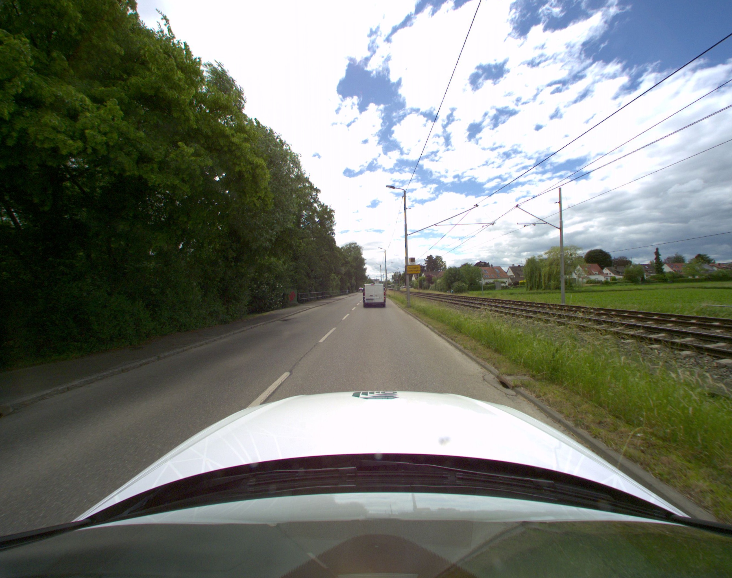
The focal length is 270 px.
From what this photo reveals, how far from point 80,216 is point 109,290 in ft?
9.72

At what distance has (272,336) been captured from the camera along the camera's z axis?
9.37 m

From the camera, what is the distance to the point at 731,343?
647 cm

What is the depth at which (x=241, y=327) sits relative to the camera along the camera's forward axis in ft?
38.5

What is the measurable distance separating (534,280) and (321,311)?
256ft

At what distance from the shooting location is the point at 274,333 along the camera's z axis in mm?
10075

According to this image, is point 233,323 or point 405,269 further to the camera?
point 405,269

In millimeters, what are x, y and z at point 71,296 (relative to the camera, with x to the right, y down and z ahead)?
(-8453, 250, 7722)

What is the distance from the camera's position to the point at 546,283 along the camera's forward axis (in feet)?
252

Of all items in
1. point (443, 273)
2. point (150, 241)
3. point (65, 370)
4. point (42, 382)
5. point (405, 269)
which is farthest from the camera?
point (443, 273)

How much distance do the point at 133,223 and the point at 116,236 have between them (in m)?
1.12

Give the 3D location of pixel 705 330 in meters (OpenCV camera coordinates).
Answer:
(9.68, 1.22, 7.94)

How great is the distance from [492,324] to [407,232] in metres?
14.0

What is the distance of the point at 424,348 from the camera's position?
6.90 metres

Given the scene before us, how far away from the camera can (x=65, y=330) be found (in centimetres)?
762

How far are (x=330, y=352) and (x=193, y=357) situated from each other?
3.38m

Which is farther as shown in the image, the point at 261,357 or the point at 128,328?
the point at 128,328

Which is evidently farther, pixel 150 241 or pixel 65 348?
pixel 150 241

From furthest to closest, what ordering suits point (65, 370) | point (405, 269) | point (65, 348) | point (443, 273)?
point (443, 273) > point (405, 269) > point (65, 348) > point (65, 370)

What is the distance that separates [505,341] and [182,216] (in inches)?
335

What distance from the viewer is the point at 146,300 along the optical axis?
32.9 feet

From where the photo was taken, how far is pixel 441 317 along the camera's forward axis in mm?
11086

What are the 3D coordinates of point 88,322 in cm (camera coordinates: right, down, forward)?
(-842, 104, 816)
